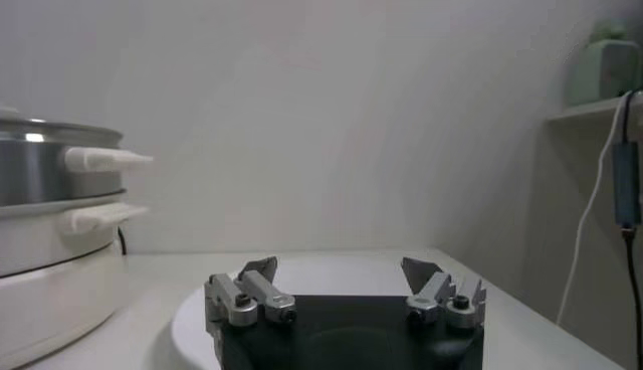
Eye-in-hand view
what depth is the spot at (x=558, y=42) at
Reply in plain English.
The depth of the spot at (x=558, y=42) is 71.7 cm.
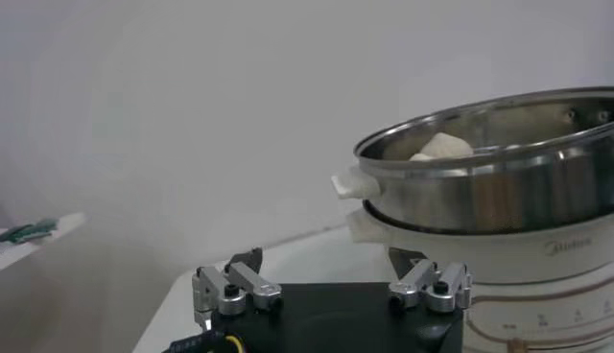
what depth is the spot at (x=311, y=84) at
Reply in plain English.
The depth of the spot at (x=311, y=84) is 64.4 cm.
